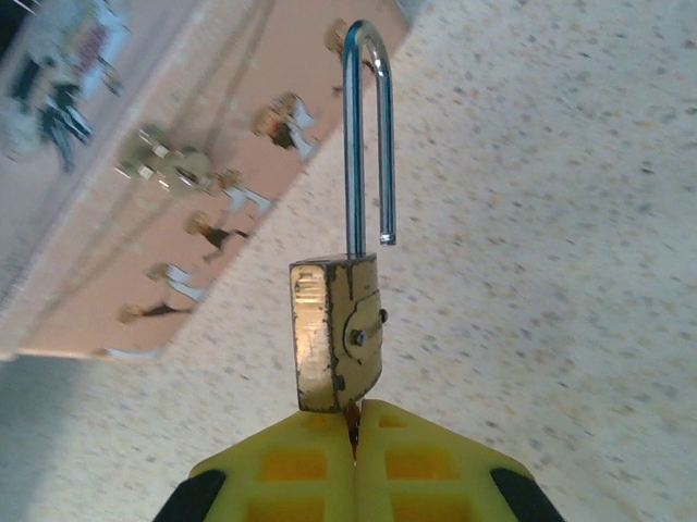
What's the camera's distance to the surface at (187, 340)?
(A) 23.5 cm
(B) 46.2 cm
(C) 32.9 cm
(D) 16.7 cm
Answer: (A) 23.5 cm
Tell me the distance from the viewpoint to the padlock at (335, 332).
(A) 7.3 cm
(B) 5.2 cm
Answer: (A) 7.3 cm
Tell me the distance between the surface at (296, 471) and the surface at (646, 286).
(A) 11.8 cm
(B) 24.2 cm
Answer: (A) 11.8 cm
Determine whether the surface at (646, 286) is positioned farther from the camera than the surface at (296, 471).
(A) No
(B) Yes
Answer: (B) Yes
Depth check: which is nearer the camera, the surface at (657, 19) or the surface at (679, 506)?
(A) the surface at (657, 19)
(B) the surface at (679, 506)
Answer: (B) the surface at (679, 506)
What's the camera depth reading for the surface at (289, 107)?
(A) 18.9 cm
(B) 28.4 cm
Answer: (A) 18.9 cm
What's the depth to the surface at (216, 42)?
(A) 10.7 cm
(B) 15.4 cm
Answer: (B) 15.4 cm
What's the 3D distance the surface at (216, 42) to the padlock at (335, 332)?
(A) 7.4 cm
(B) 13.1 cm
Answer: (B) 13.1 cm
